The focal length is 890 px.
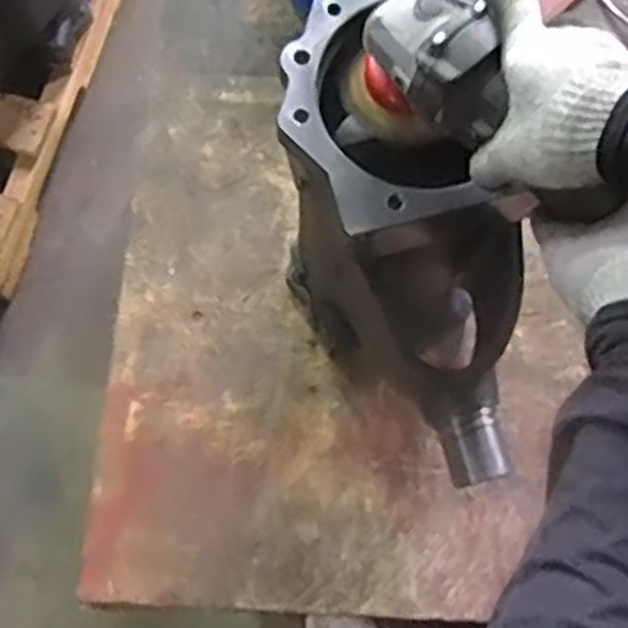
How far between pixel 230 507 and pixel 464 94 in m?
0.54

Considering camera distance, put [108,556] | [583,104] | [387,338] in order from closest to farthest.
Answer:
1. [583,104]
2. [387,338]
3. [108,556]

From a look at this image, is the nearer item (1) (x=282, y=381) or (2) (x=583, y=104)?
(2) (x=583, y=104)

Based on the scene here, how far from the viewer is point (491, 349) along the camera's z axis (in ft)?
2.31

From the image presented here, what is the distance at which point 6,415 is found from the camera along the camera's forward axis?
1.39 meters

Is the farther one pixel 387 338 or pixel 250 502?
pixel 250 502

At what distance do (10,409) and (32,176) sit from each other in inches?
14.01

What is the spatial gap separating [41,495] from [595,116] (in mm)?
1169

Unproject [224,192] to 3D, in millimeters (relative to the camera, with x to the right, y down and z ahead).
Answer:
(-100, -136, 993)

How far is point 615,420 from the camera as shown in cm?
40.4

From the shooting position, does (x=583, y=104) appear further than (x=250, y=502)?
No

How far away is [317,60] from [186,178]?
433 millimetres

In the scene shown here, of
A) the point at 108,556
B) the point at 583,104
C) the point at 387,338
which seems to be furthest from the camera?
the point at 108,556

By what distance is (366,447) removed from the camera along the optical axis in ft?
3.05

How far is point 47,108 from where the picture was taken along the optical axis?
1.42 m

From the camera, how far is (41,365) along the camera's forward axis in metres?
1.42

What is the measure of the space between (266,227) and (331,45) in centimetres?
40.7

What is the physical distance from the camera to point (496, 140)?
18.90 inches

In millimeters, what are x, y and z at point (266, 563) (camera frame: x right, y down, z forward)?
(-45, 235, 899)

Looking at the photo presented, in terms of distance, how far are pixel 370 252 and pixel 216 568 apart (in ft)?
1.32

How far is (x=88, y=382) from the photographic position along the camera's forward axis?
56.23 inches

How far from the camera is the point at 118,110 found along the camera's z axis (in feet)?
5.15

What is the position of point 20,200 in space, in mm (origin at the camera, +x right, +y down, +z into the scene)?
(-455, -178, 1379)
